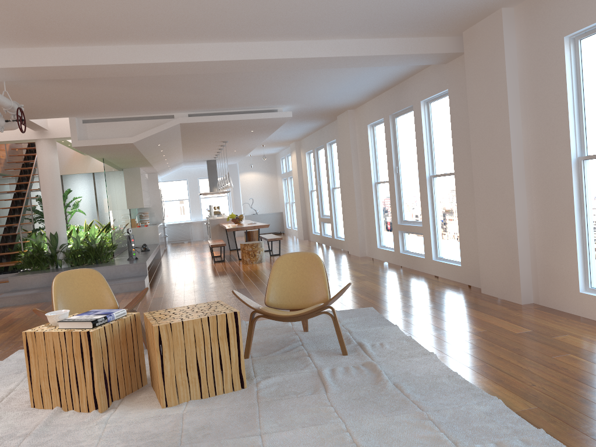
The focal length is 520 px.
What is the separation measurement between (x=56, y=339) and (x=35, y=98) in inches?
165

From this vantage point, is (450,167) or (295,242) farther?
(295,242)

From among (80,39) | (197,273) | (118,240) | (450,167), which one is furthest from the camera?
(118,240)

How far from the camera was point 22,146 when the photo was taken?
12.6 m

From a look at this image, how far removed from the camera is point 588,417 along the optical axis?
2.58 metres

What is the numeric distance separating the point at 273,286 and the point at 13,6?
290cm

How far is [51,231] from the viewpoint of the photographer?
28.8 ft

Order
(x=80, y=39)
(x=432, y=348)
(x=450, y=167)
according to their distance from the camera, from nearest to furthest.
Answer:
(x=432, y=348), (x=80, y=39), (x=450, y=167)

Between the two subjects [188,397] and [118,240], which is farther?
[118,240]

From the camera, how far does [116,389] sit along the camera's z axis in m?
3.33

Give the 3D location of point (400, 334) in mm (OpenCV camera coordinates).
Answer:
(854, 927, 4292)

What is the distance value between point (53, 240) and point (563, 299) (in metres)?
7.67

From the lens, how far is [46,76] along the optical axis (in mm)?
5096

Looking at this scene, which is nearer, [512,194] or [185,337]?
[185,337]

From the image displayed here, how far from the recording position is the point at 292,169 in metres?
14.7

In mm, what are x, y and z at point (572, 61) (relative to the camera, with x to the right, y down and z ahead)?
(2262, -1336, 4254)

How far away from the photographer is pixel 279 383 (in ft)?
11.2

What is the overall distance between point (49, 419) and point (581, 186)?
4.30 metres

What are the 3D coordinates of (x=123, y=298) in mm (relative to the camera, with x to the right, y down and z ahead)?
(-2499, 1069, 7374)

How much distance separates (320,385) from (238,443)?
2.72 feet

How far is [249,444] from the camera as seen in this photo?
2.59m

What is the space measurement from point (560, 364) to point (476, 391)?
0.72 meters

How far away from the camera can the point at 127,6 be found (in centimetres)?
398
